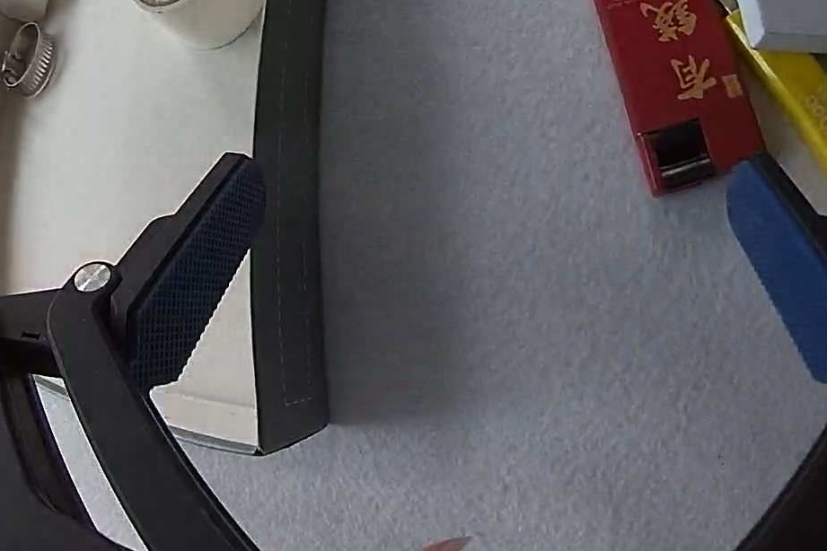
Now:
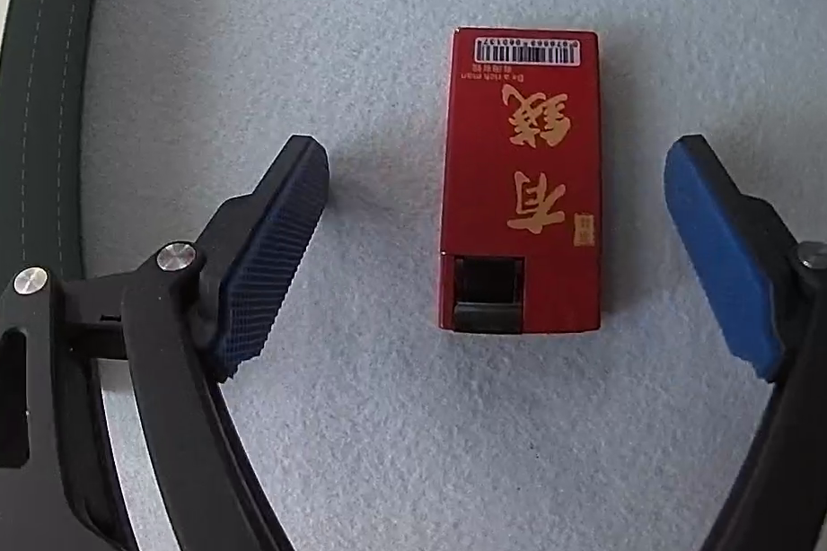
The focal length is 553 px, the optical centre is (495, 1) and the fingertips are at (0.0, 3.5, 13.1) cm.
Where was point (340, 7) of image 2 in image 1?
[572, 86]
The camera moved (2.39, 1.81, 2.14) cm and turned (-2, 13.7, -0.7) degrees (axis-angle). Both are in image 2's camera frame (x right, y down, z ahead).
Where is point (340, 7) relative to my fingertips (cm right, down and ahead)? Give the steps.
Match in image 1: (572, 86)
Lens distortion: small
Corrected for the turn = (572, 86) rotated by (2, -13.7, 0.7) degrees = (438, 66)
Disparity in x = 438 − 340 = 98 px
Pixels from centre = 438 − 495 = -57 px
Depth = (focal length × move right − pixels from centre × move ahead) ÷ disparity = (553 × 2.39 − (-57) × 2.14) ÷ 98 = (1321.67 − (-121.98)) ÷ 98 = 1443.65 ÷ 98 = 14.7 cm
Right of the camera = (x − centre x) × depth ÷ focal length = (340 − 495) × 14.7 ÷ 553 = -4.1 cm
Down from the camera = (y − centre y) × depth ÷ focal length = (7 − 1) × 14.7 ÷ 553 = 0.2 cm
From the fingertips = (right, down, depth) − fingertips = (-4.1, 0.2, 14.7) − (0.0, 3.5, 13.1) = (-4.1, -3.3, 1.6) cm
If I closed now, would that point be between the fingertips? no
